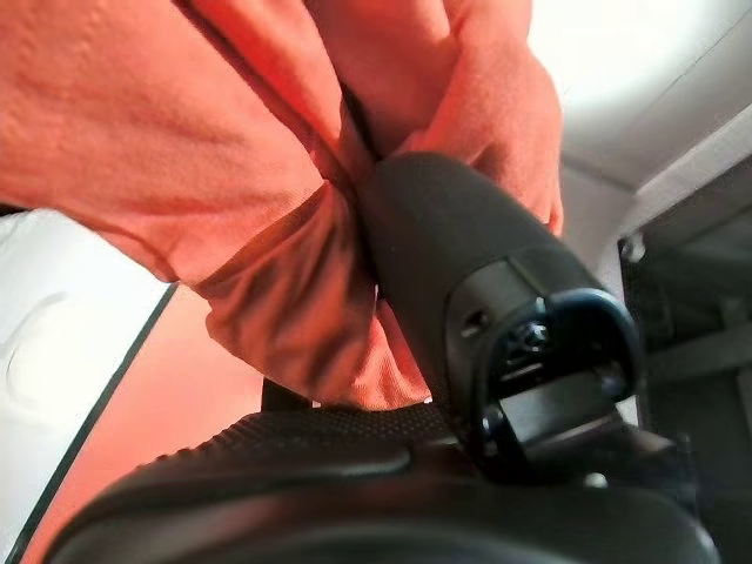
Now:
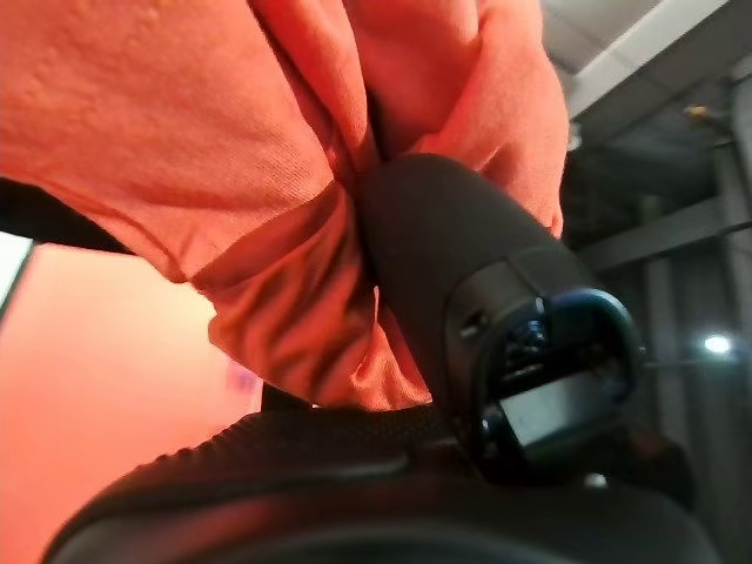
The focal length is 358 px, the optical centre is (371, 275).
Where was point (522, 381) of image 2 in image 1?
on the gripper
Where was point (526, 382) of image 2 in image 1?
on the gripper
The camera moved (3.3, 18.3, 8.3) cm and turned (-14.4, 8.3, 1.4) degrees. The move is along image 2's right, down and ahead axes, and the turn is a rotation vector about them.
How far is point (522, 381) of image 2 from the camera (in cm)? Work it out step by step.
Match in image 1: it moves with the camera, so can't triangulate
Estimated depth ≈ 5.7 cm
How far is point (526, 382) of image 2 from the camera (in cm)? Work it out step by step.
Match in image 1: it moves with the camera, so can't triangulate
Estimated depth ≈ 5.7 cm
